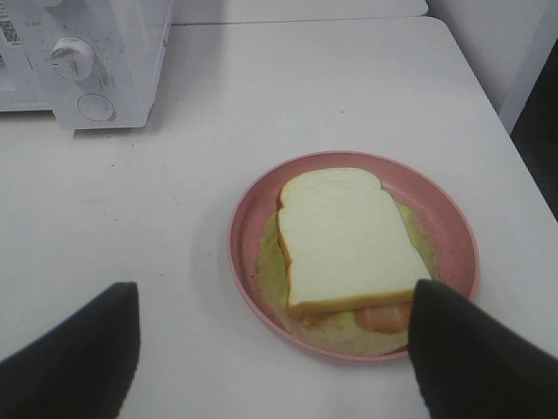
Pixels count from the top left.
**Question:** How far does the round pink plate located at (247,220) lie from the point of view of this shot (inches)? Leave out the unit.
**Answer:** 17

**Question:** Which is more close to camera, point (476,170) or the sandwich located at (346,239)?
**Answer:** sandwich located at (346,239)

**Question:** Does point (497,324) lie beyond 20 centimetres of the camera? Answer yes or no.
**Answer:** no

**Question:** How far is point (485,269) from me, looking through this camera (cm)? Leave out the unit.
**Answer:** 42

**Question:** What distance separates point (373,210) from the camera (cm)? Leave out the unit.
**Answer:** 40

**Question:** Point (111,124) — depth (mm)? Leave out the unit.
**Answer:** 511

